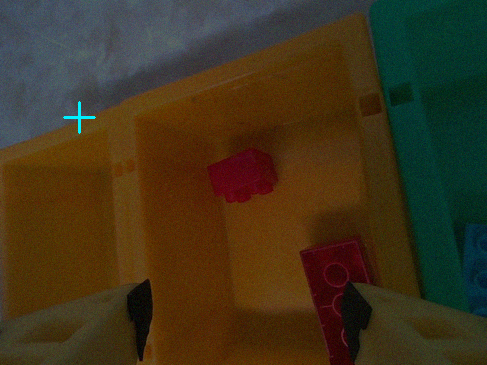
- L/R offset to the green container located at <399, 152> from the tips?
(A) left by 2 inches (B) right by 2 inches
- B
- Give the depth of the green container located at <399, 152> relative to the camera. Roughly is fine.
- 4 inches
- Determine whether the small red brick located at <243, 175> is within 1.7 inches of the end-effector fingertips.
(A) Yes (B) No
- B
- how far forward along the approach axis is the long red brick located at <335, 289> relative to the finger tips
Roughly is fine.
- 2 inches
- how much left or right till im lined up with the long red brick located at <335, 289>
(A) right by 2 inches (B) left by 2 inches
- A
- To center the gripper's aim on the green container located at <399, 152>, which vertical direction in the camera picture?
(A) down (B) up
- B
